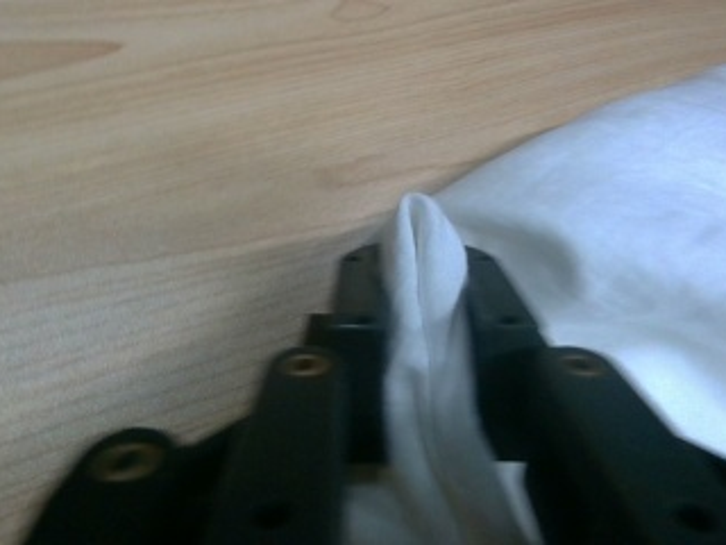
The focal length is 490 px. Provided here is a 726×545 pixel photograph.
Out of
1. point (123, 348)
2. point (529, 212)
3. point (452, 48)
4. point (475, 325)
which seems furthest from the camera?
point (452, 48)

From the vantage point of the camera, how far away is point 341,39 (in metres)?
0.15

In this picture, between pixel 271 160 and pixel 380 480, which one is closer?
pixel 380 480

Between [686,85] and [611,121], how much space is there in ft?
0.15

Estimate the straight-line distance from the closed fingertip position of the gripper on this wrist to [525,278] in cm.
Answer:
3.0

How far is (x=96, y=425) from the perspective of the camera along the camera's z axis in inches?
3.70

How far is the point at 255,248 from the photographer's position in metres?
0.12

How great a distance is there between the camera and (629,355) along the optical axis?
113 mm

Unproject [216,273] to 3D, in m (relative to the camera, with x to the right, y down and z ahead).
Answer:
(-0.033, 0.000, 0.112)

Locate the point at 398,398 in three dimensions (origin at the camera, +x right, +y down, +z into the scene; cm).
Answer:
(0.6, 2.2, 8.5)

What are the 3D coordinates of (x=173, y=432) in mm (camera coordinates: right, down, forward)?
(-37, 31, 96)

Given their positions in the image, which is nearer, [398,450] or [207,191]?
[398,450]

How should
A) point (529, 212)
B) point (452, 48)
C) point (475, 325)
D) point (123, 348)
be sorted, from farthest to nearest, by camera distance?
point (452, 48) → point (529, 212) → point (123, 348) → point (475, 325)

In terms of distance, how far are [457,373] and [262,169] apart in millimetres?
74

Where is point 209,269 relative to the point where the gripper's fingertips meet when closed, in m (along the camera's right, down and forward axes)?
(-0.046, -0.003, 0.001)

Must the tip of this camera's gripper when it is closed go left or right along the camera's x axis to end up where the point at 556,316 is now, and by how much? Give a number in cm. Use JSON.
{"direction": "right", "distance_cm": 3.5}

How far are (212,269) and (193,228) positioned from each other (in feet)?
0.04

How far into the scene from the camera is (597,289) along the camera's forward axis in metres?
0.12

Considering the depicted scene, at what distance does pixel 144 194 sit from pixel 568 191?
11.1 centimetres

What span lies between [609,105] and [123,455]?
0.585ft

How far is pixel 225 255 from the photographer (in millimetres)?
115

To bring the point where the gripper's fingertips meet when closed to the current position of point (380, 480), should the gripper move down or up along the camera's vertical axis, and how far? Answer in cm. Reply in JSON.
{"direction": "down", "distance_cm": 3.3}

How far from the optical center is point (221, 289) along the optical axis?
0.11m

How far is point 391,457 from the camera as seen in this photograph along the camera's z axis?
0.08m

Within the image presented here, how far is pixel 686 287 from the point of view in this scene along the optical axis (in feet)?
0.42

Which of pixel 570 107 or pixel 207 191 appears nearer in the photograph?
pixel 207 191

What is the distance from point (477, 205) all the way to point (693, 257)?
6.4 centimetres
